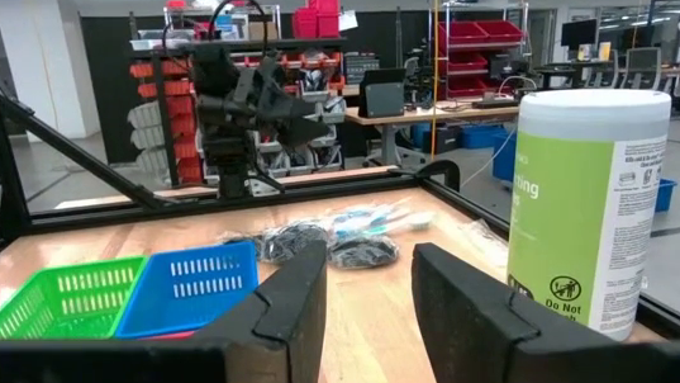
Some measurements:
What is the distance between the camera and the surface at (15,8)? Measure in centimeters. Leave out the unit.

394.6

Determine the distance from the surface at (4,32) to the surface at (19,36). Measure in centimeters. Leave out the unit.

14.1

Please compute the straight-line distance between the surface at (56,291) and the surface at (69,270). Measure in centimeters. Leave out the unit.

2.5

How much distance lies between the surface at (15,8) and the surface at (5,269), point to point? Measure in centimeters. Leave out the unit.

480.2

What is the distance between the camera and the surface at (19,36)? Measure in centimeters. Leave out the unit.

399.9

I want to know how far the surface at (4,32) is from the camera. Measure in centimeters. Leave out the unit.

397.2

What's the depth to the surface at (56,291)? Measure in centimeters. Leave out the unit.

41.7

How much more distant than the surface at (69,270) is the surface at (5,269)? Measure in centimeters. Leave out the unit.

11.1

